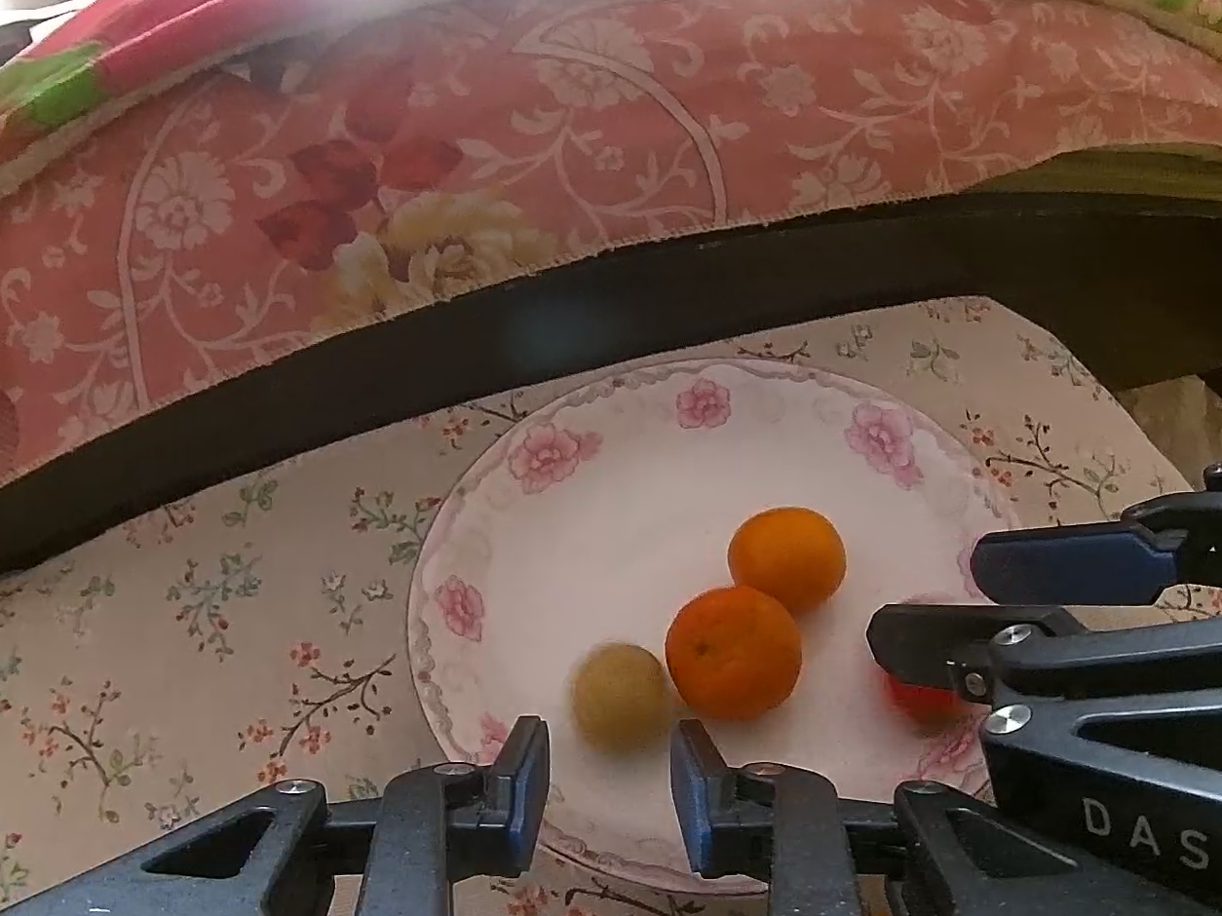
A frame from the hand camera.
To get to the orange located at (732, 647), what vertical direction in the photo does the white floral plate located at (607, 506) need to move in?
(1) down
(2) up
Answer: (1)
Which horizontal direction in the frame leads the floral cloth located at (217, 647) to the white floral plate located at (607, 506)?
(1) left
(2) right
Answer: (2)
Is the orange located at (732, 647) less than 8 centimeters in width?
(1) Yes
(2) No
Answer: (1)
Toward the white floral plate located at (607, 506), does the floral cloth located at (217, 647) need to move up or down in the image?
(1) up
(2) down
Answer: (1)
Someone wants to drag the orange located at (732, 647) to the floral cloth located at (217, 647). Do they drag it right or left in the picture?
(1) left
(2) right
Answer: (1)
